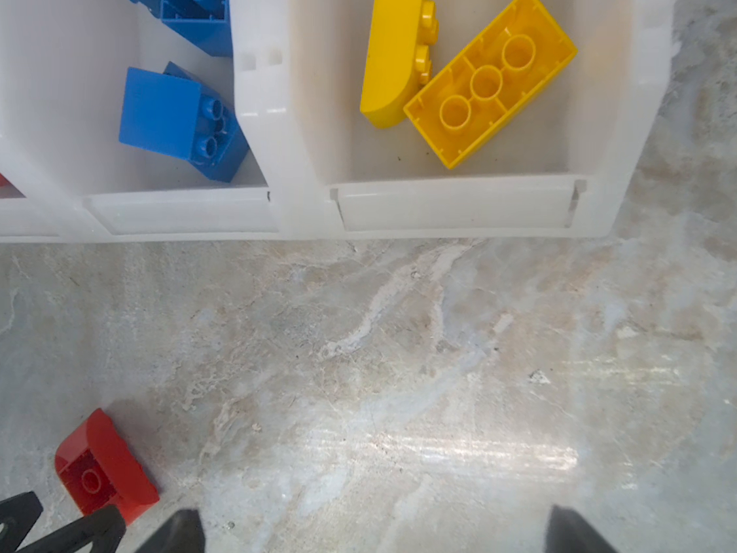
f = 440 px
Give me a length estimate for the red lego at pixel x=99, y=472.
1) 0.058 m
2) 0.089 m
-> 1
Nearer to camera: the yellow lego at pixel x=396, y=65, or the red lego at pixel x=99, y=472?
1) the red lego
2) the yellow lego
-> 2
camera to the studded blue brick at pixel x=179, y=120 distance pls
1) 0.414 m
2) 0.198 m
3) 0.286 m
-> 2
